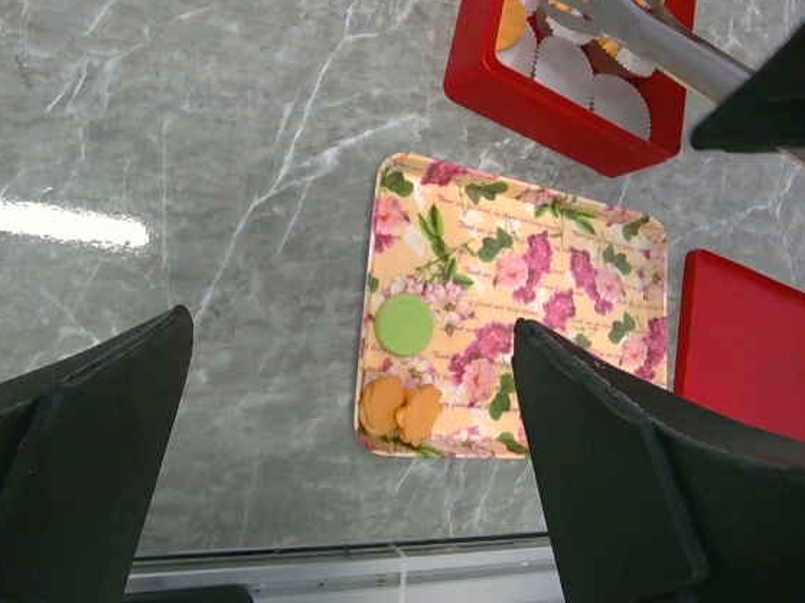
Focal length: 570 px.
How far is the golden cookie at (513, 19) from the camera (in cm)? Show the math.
Physical size: about 3.7 cm
Endpoints: (508, 46), (518, 0)
Size in pixels = sqrt((518 - 508)^2 + (46 - 0)^2) = 47 px
Distance from the camera = focal length * physical size / size in pixels = 570 * 3.7 / 47 = 44.9 cm
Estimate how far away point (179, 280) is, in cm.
35.2
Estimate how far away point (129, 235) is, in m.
0.342
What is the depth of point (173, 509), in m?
0.335
